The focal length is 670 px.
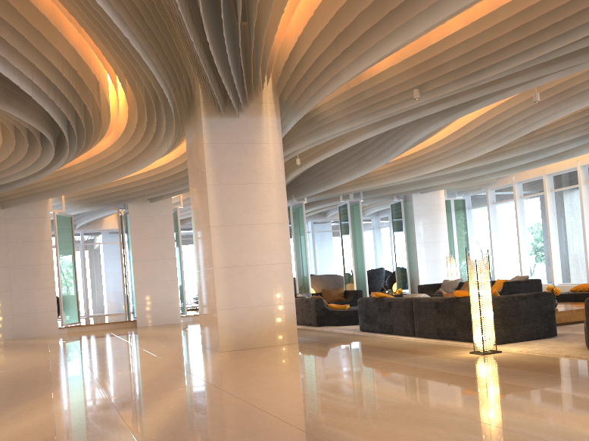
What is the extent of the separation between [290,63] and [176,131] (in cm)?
302

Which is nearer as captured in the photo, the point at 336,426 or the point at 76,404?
the point at 336,426

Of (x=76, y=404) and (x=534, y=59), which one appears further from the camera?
(x=534, y=59)

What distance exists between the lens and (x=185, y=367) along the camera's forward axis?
8.31m

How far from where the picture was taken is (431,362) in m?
6.96

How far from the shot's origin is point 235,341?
32.6 feet

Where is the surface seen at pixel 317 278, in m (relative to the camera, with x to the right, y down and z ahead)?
(0.83, 2.10, 24.05)

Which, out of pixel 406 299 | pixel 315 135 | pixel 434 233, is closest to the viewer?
pixel 406 299

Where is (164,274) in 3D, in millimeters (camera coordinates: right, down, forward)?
(-3723, 1566, 19205)

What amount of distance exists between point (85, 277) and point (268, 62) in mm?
17765

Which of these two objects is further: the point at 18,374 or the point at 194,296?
the point at 194,296

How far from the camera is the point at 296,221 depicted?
858 inches

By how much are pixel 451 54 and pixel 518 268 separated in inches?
546

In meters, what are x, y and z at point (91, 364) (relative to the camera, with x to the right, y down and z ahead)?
(-2.93, 2.08, 9.60)

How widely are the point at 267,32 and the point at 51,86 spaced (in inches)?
115

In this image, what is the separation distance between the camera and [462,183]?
20.7 metres

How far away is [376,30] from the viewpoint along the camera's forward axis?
7720mm

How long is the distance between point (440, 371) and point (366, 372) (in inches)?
29.5

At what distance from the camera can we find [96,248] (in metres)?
26.0

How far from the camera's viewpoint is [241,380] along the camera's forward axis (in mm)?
6745

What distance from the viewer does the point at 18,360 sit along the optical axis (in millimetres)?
11197

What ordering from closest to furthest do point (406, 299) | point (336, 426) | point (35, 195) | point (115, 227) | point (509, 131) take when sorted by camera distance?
1. point (336, 426)
2. point (406, 299)
3. point (509, 131)
4. point (35, 195)
5. point (115, 227)

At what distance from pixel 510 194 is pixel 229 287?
46.9ft
